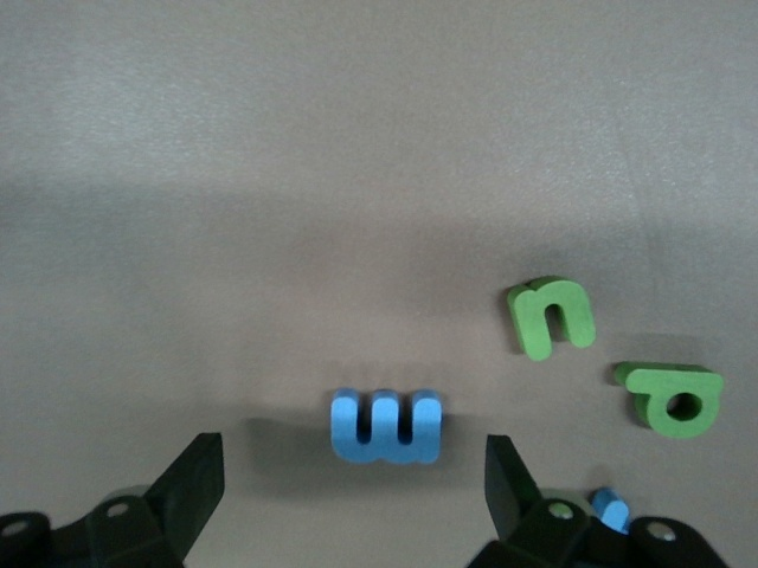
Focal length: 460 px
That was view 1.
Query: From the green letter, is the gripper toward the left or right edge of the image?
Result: Left
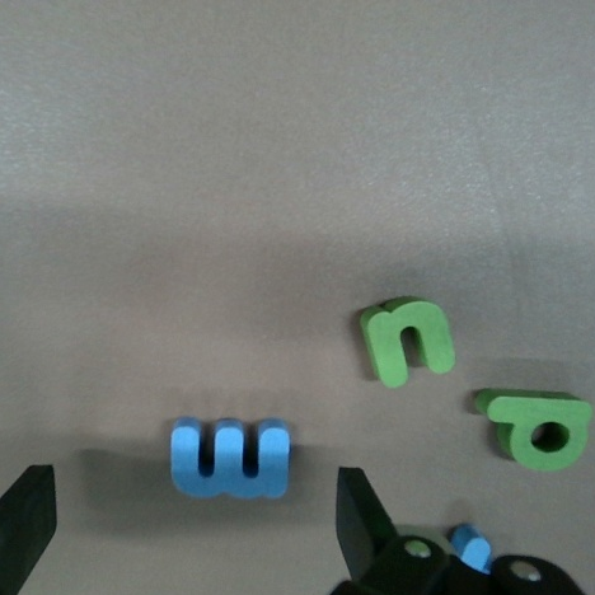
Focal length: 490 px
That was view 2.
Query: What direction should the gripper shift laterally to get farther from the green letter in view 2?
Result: Left
